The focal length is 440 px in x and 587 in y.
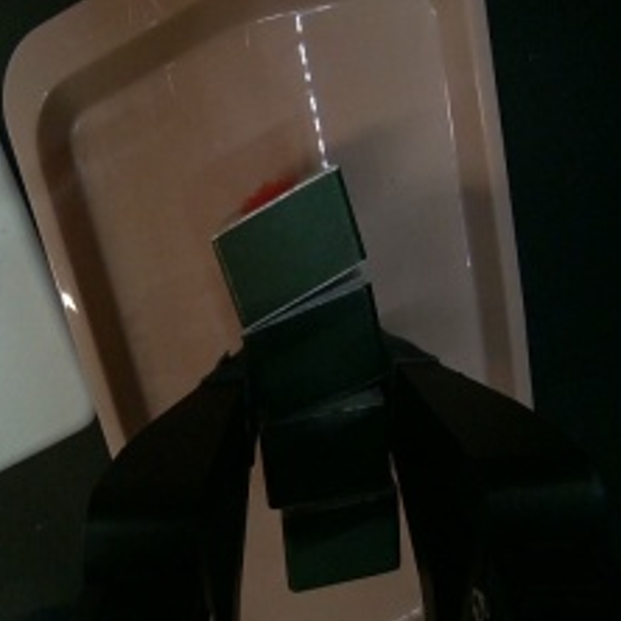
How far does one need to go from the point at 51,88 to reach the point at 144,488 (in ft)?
0.349

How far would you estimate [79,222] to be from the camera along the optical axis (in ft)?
0.463

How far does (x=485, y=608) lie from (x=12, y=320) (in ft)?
0.509

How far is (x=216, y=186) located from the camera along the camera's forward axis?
150 mm

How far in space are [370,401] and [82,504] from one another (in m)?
0.121

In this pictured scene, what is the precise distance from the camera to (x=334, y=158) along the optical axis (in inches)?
6.10

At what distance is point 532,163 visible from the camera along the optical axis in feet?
0.551

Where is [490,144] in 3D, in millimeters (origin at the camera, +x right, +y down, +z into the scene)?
(63, -44, 155)

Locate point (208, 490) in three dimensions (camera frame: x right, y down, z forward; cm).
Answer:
(-1.7, 2.3, 7.3)

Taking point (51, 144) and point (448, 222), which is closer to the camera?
point (51, 144)

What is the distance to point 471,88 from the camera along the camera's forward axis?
0.497 ft

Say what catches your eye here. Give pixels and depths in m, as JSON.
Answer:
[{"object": "sushi roll", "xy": [300, 253], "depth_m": 0.109}, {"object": "pink tray", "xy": [409, 118], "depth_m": 0.156}]

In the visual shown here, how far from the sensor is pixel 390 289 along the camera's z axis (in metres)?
0.167

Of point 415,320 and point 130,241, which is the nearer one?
point 130,241

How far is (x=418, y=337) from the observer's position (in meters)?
0.172

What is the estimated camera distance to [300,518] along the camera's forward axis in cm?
11.5
